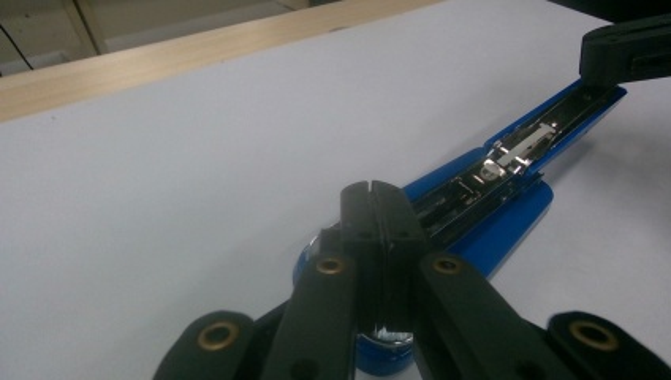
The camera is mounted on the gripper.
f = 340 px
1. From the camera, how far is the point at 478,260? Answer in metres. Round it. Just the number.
0.14
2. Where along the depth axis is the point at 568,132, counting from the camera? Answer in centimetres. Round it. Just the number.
17
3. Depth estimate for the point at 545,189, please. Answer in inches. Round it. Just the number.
7
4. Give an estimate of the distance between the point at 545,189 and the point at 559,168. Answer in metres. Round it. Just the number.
0.04
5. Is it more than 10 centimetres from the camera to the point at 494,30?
yes
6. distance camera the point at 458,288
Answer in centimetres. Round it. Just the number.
6
